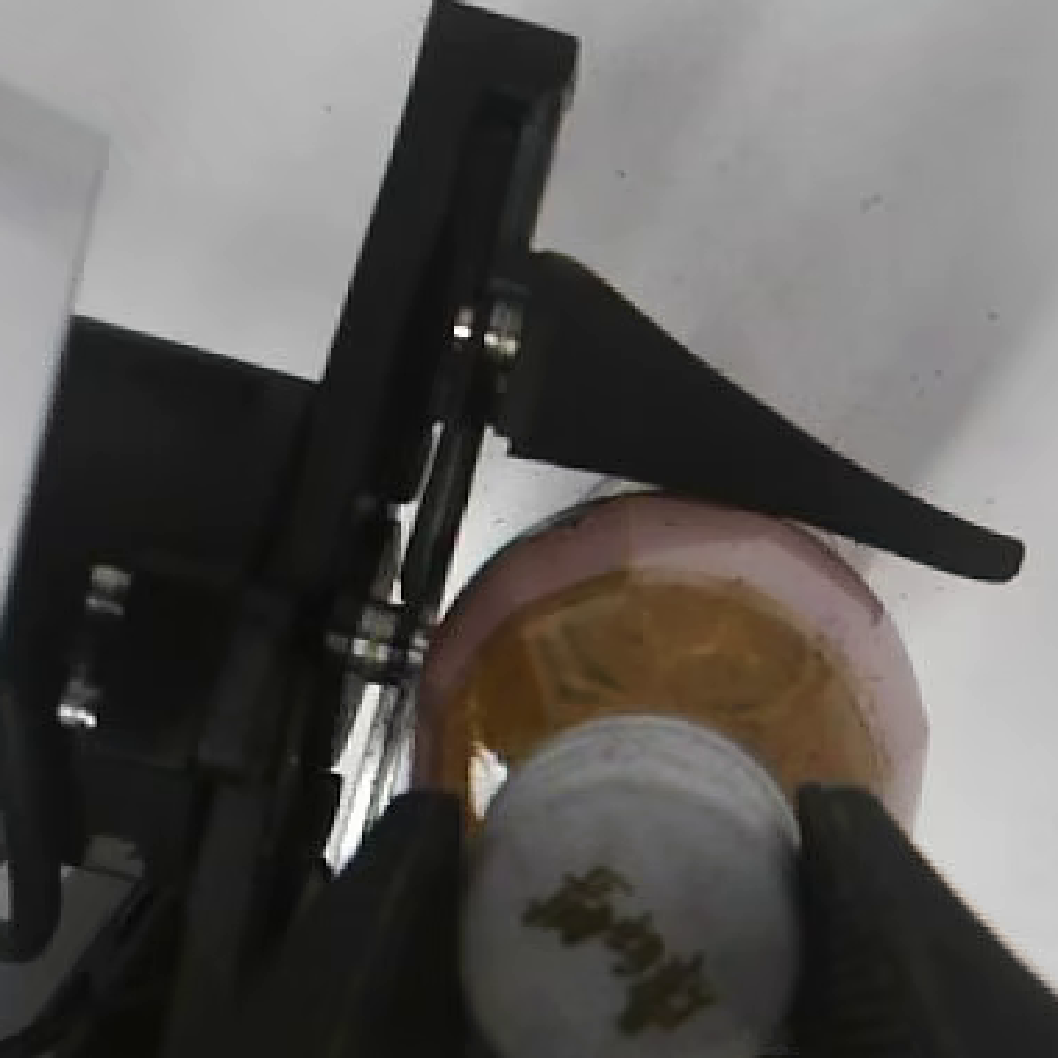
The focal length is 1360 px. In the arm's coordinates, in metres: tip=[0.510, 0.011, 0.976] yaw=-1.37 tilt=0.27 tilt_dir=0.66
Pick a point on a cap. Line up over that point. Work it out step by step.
Cap: pixel (622, 909)
Where the gripper would land: (636, 894)
Gap right in the picture ≈ 0.000 m
Gap up in the picture ≈ 0.002 m
Picture right, in the arm's axes = (cos(yaw), sin(yaw)) = (cos(-1.37), sin(-1.37)) = (0.199, -0.980)
Picture up, in the arm's axes = (-sin(yaw), cos(yaw)) = (0.980, 0.199)
Move = gap right · picture right + gap up · picture up = 0.000 · (0.199, -0.980) + 0.002 · (0.980, 0.199) = (0.002, 0.000) m
New position = tip + move = (0.510, 0.011) + (0.002, 0.000) = (0.512, 0.011) m
Length of the move = √(0.002² + 0.000²) = 0.002 m
Lined up already (within 0.02 m)? 0.002 < 0.02, so yes
